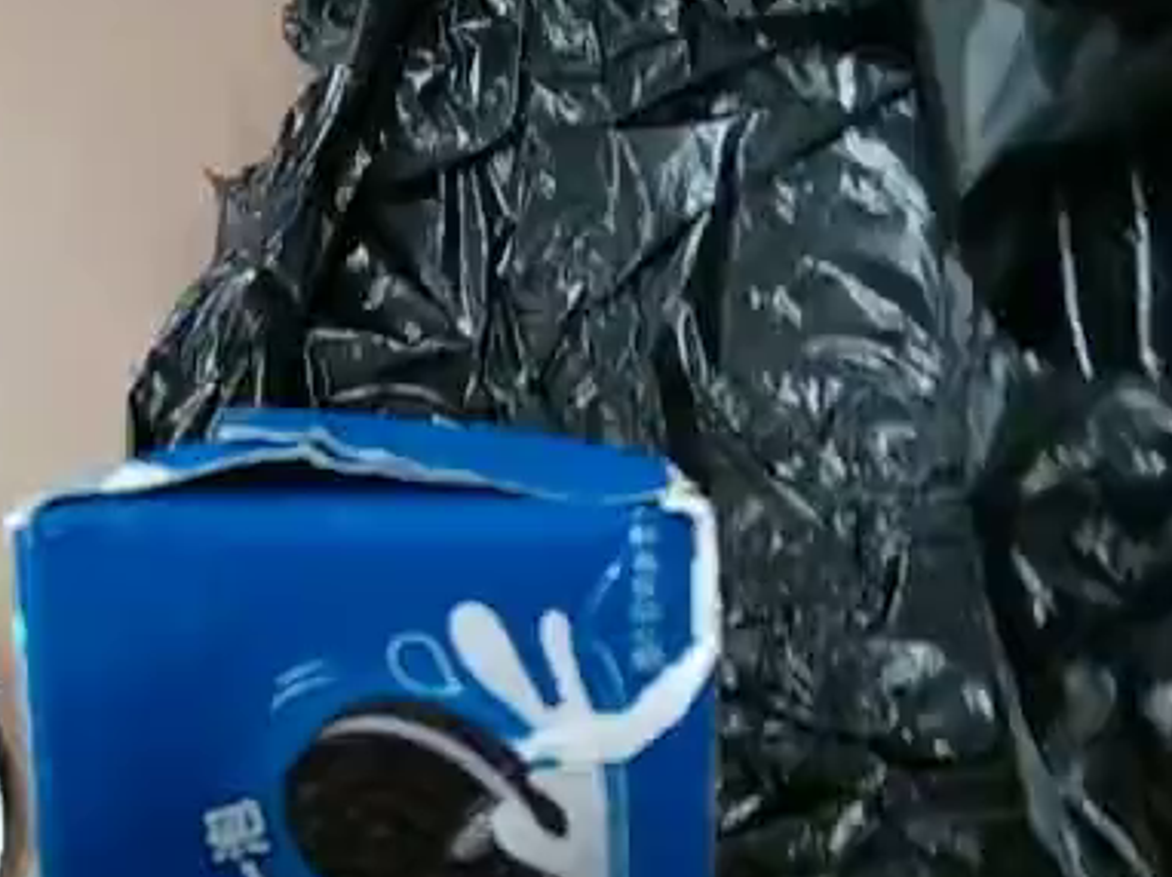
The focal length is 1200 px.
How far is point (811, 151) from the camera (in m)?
0.30
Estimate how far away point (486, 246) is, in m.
0.35
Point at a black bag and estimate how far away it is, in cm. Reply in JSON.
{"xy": [974, 213], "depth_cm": 20.2}
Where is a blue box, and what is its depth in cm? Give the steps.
Pixel: (372, 719)
Edge pixels: (44, 875), (713, 875)
Size in the image = 713 − 44 = 669 px
Real size ≈ 4.7 cm
Distance from the camera = focal length × real size / size in the image = 1200 × 4.7 / 669 = 8.4 cm
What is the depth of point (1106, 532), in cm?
21.1
